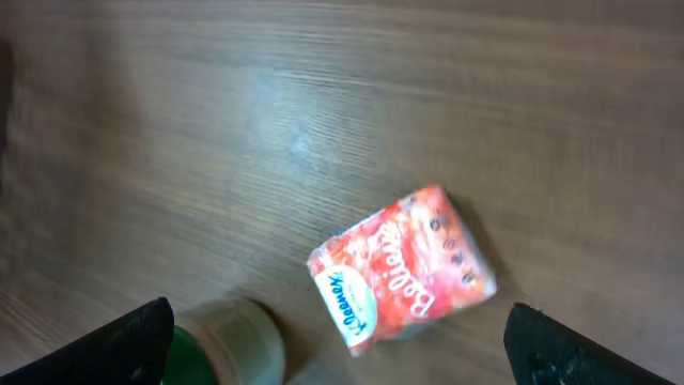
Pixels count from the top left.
[request] Sideways move to line up with the red snack packet, please. Use inches. Roughly is fine. Spell it out.
[reply] right: one inch
[request] How far in front of the end effector tip, along its axis, is the red snack packet (inches)? Roughly is fine. Spell it out.
[reply] two inches
